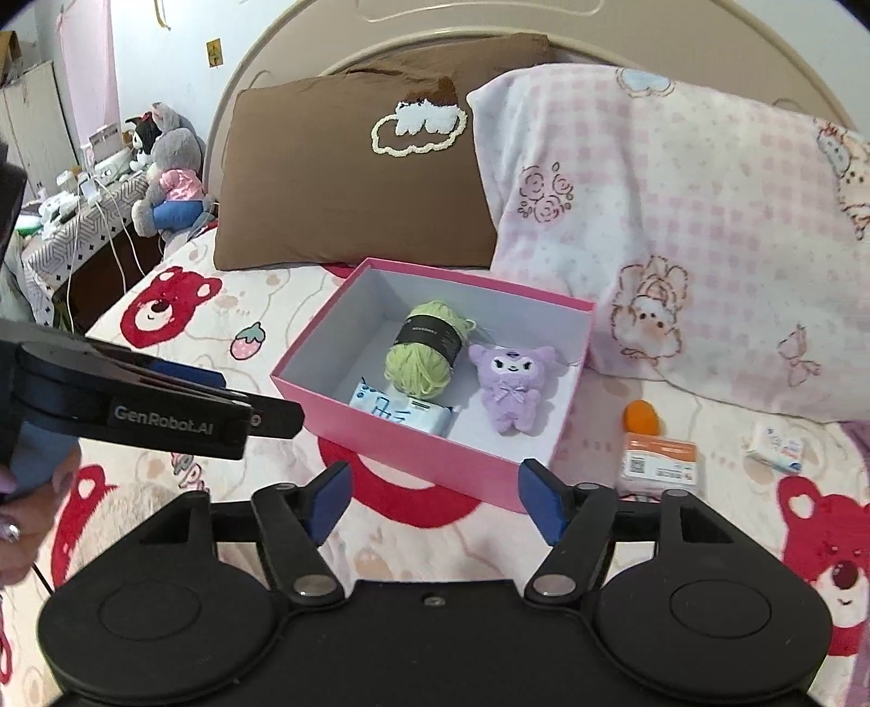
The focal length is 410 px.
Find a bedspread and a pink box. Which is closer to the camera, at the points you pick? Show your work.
Bedspread: at (234, 325), depth ≈ 62.0 cm
Pink box: at (342, 347), depth ≈ 50.0 cm
Compare the depths: 50.0 < 62.0
Closer: pink box
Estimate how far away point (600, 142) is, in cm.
37.2
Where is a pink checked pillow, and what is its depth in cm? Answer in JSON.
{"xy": [711, 219], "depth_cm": 35.2}
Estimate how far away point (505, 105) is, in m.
0.415
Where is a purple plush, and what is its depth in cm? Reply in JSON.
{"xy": [511, 376], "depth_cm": 44.3}
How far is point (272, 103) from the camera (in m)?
0.604
